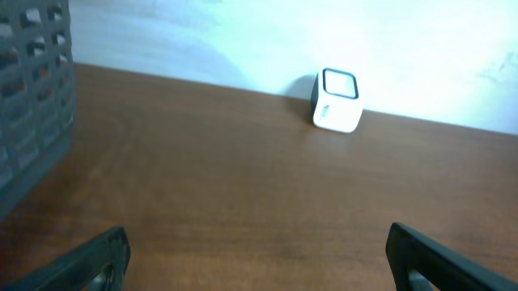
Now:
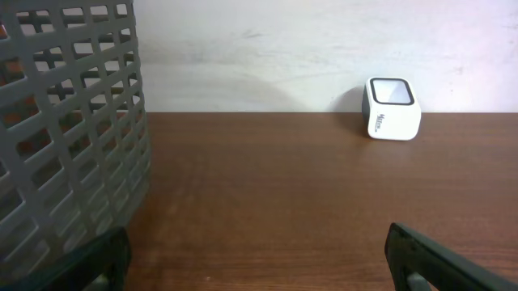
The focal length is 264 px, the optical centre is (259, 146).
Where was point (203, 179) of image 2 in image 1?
[136, 144]
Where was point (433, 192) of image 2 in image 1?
[361, 182]
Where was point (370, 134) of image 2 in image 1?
[314, 122]
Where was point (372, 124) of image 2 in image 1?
[318, 113]
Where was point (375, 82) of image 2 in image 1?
[327, 73]
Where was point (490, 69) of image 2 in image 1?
[425, 80]
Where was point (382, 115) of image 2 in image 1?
[328, 105]
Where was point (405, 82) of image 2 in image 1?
[354, 77]
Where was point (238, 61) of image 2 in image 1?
[193, 24]
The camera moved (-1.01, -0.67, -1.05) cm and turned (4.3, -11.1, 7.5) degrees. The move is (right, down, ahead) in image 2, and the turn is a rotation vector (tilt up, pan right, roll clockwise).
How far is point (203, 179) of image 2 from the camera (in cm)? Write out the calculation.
In image 1: (136, 144)
Lens distortion: small
Corrected for the turn = (136, 144) rotated by (-4.3, 11.1, -7.5) degrees = (195, 175)
Disparity in x = 195 − 203 = -8 px, too small to triangulate
Depth by eye ≈ 41.1 cm
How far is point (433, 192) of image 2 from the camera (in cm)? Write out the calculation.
In image 1: (361, 182)
Lens distortion: small
Corrected for the turn = (361, 182) rotated by (-4.3, 11.1, -7.5) degrees = (433, 188)
Disparity in y = 188 − 192 = -4 px, too small to triangulate
Depth by eye ≈ 37.2 cm
